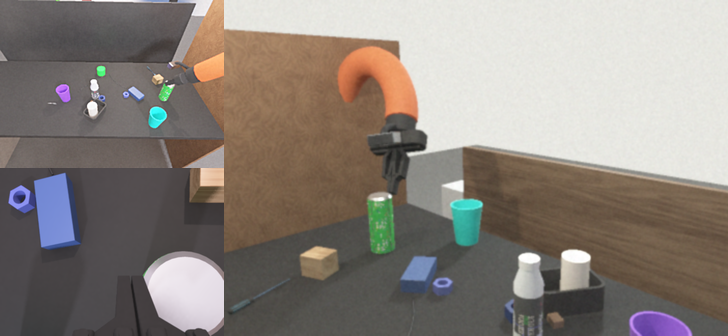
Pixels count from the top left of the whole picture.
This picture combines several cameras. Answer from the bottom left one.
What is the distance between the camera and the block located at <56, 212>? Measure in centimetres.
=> 24.6 centimetres, roughly.
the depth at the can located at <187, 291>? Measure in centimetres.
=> The camera is 10.8 centimetres from the can located at <187, 291>.
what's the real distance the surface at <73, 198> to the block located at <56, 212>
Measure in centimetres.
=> About 3.8 centimetres.
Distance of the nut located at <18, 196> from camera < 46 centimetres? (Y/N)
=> Y
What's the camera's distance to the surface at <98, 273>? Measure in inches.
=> Looks like 10.0 inches.
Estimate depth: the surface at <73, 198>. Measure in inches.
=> The depth is 10.6 inches.
